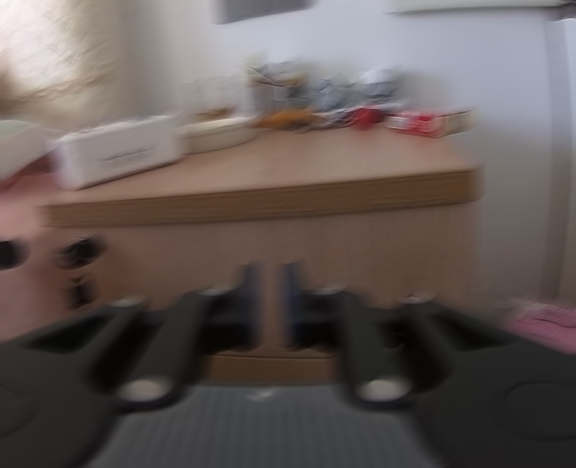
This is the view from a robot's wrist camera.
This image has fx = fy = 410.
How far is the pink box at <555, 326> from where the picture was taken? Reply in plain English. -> It's about 555 millimeters away.
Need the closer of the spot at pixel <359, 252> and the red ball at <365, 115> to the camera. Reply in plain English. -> The spot at pixel <359, 252> is closer to the camera.
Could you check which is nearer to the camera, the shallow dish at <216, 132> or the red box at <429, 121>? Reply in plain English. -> The red box is the nearer one.
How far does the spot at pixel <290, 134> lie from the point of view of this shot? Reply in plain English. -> I'd estimate 556 millimeters.
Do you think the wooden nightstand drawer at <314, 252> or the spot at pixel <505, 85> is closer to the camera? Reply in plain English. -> The wooden nightstand drawer at <314, 252> is closest.
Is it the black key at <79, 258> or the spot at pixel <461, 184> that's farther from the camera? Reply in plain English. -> The black key at <79, 258> is further.
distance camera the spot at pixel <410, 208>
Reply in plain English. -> About 300 millimeters from the camera.
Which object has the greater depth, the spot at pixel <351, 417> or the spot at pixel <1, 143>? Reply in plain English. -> The more distant is the spot at pixel <1, 143>.
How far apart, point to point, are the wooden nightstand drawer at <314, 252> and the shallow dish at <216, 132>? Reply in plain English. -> Best guess: 261 millimeters.
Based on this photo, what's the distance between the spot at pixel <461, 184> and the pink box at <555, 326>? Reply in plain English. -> 462 millimeters
